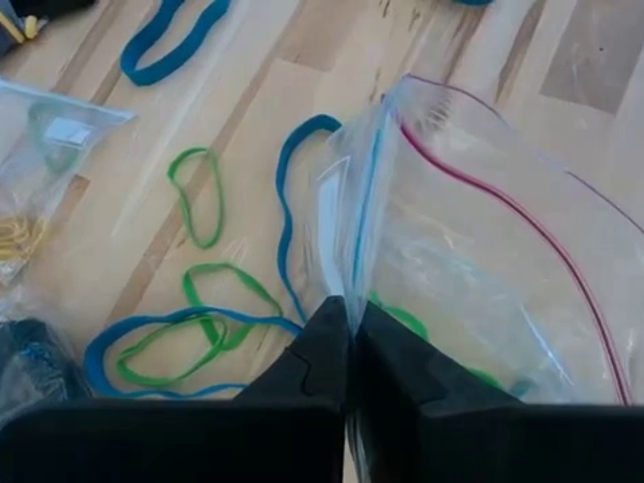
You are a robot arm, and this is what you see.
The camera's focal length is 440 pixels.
[request] How far does the point at column 377, row 61 lie from the point of view of this shot? Reply in plain English.
[reply] I'd say 30.2 cm.
[request] What's the camera depth reading for the point at column 137, row 22? Reply in plain English.
[reply] Somewhere near 35.3 cm.
[request] Which is farther away in this picture, the point at column 480, row 67 or the point at column 562, row 262? Reply in plain English.
[reply] The farther one is the point at column 480, row 67.
[request] please estimate depth for the point at column 165, row 298
Reply in plain English.
[reply] Estimated at 27.4 cm.
[request] distance from camera to the point at column 150, row 273? Reply in plain English.
[reply] It's roughly 28.1 cm from the lens.
[request] what is distance between the point at column 24, row 383 and the point at column 480, row 67
Reply in plain English.
[reply] Roughly 33.1 cm.
[request] depth from camera for the point at column 24, row 383
Reply in plain English.
[reply] 22.3 cm from the camera.
